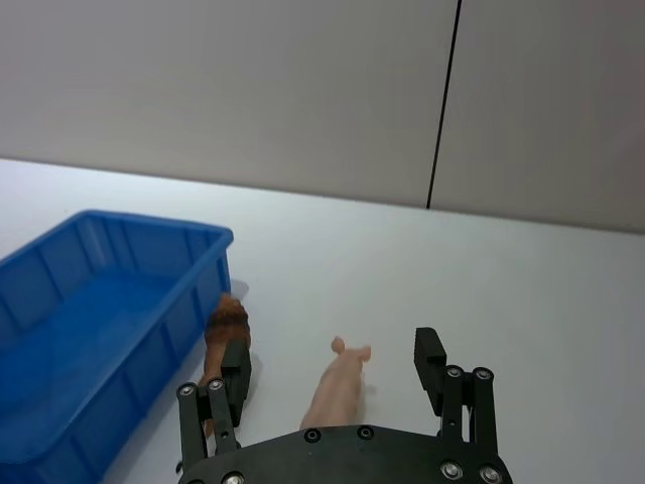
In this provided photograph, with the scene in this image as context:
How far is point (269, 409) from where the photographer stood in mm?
306

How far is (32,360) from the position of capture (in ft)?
1.11

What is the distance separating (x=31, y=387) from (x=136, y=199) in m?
0.34

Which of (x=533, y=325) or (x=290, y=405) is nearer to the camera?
(x=290, y=405)

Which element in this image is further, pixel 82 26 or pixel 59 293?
pixel 82 26

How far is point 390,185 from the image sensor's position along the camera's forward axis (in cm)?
57.3

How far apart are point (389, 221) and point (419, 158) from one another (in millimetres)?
95

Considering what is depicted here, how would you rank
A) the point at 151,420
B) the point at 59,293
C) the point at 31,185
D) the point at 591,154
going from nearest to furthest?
the point at 151,420
the point at 59,293
the point at 591,154
the point at 31,185

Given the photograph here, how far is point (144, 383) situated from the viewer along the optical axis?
289 mm

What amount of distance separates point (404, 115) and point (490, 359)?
0.32m

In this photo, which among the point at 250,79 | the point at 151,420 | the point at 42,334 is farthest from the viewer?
the point at 250,79

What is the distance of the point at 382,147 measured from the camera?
1.796 feet

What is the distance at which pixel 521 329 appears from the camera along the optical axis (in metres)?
0.37

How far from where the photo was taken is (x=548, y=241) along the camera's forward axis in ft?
1.63

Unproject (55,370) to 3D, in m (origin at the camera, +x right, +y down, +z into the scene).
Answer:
(-0.223, 0.108, 0.332)

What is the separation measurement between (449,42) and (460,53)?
0.057 feet

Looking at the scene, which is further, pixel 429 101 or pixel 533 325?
pixel 429 101

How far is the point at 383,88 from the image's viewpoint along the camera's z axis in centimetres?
50.7

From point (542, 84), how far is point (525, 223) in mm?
178

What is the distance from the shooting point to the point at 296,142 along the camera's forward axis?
0.58 meters

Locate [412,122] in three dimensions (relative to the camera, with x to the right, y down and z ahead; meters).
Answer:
(0.121, -0.157, 0.519)

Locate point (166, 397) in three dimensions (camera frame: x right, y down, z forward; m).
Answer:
(-0.122, 0.123, 0.312)

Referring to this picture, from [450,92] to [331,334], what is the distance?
33.0 cm
